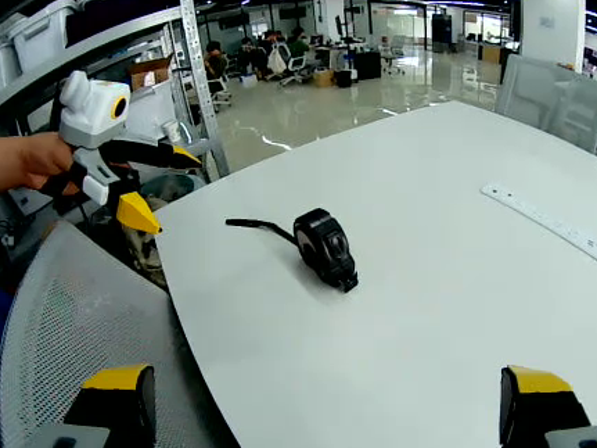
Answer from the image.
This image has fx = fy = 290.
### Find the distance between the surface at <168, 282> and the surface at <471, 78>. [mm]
5768 millimeters.

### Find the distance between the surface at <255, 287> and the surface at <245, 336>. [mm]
79 millimeters.

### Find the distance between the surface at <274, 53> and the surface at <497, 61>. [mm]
4645 millimeters.

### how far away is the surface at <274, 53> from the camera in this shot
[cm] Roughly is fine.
483 centimeters.

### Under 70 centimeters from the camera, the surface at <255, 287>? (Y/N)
Y.

